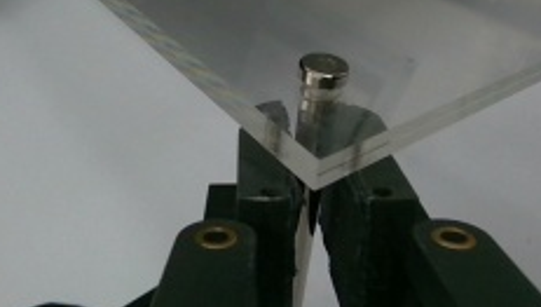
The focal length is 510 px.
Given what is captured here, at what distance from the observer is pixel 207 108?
20.1 cm

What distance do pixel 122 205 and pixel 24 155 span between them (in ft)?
0.188

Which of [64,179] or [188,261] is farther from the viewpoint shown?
[64,179]

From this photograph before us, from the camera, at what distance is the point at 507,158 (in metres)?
0.160

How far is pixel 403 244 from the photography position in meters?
0.078

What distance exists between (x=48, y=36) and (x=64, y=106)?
6.4 centimetres

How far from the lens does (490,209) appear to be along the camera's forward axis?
150mm

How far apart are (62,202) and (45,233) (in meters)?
0.013

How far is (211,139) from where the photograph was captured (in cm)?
19.0

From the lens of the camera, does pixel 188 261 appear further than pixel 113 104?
No

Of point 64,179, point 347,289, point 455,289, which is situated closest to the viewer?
point 455,289

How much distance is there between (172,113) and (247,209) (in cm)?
13.1

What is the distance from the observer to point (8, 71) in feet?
0.805

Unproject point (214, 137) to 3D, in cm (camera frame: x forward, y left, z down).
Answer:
(19.0, 2.1, -0.6)

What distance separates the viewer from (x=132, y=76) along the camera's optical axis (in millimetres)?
224

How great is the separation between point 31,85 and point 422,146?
0.177 meters

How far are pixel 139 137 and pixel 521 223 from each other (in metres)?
0.135

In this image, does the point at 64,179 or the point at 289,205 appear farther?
the point at 64,179

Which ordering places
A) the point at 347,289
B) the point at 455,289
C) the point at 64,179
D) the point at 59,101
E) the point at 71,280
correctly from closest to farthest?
the point at 455,289 → the point at 347,289 → the point at 71,280 → the point at 64,179 → the point at 59,101

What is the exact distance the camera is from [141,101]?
211 millimetres

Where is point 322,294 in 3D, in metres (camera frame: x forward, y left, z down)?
(0.132, -0.013, 0.036)

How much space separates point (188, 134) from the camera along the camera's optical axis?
0.633 feet

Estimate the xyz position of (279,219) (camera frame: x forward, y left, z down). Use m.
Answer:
(0.079, -0.001, 0.010)
